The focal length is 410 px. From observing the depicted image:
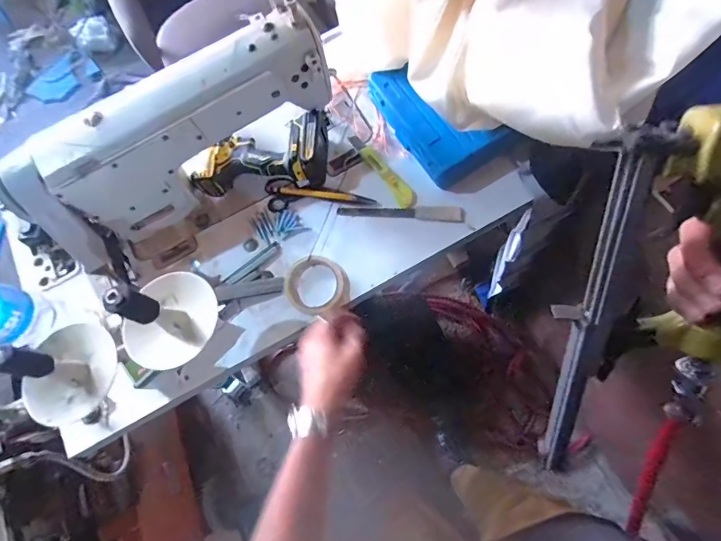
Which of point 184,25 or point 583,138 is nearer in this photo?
point 583,138

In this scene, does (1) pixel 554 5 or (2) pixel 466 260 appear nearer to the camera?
(1) pixel 554 5

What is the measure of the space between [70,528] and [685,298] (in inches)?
45.44

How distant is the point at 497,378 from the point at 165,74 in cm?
114.6

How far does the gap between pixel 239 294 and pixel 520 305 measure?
0.784 m

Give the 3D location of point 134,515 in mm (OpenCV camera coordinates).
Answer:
(-546, 592, 988)

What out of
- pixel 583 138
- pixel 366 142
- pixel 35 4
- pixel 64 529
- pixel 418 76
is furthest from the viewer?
pixel 35 4

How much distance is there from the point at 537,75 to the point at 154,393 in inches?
28.68

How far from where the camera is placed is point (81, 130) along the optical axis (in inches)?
21.55

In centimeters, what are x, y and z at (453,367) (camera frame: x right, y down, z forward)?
(29.8, 31.1, 130.9)

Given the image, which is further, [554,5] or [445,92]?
[445,92]

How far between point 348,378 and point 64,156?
483 mm

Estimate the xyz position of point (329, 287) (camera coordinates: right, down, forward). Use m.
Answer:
(-0.049, 0.028, 0.656)

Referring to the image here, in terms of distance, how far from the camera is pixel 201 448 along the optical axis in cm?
135.1

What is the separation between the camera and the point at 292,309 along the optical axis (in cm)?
66.3

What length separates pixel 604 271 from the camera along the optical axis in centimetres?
27.8

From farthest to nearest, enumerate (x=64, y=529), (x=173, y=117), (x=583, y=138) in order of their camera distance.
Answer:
(x=64, y=529)
(x=173, y=117)
(x=583, y=138)

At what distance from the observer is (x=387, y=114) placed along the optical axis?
2.330ft

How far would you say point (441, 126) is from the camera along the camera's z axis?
65.2cm

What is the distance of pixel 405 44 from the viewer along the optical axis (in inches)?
25.07

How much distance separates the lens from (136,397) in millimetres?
656

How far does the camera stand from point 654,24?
49.1cm

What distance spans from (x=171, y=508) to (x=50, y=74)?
1.947 metres
